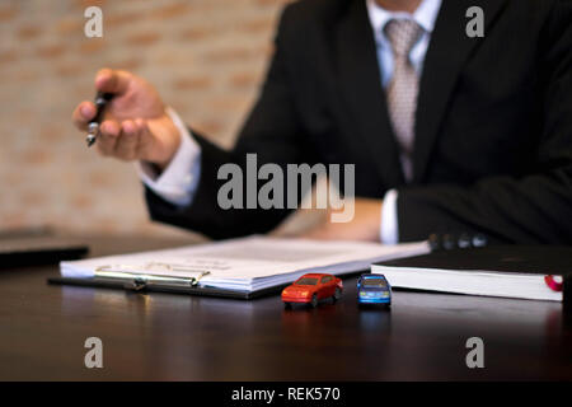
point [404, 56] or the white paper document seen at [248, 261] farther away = point [404, 56]
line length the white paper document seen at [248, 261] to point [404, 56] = 49 centimetres
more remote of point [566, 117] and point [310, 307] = point [566, 117]
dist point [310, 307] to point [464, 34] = 52 centimetres
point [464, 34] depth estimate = 109 centimetres
